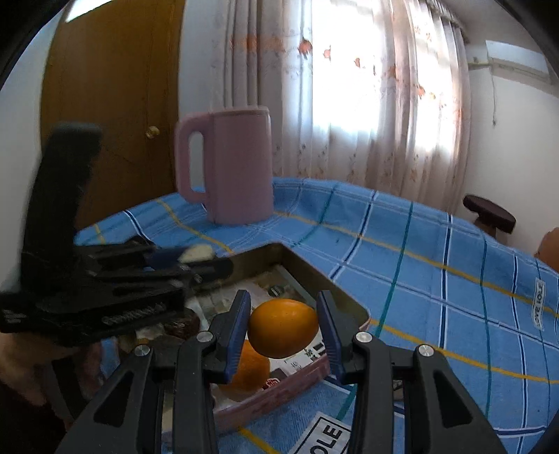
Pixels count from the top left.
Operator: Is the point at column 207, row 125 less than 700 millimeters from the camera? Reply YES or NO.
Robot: YES
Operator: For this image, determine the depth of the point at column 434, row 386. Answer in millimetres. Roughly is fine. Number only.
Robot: 43
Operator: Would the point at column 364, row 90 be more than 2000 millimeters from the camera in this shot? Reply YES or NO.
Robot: NO
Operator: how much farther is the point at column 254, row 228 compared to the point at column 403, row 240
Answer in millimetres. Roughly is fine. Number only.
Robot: 64
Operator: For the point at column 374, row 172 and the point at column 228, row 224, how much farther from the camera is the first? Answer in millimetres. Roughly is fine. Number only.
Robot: 857
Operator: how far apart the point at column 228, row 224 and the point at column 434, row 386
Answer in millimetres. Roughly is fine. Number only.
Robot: 386
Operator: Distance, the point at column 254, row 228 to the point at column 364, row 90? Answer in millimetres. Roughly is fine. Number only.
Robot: 1160
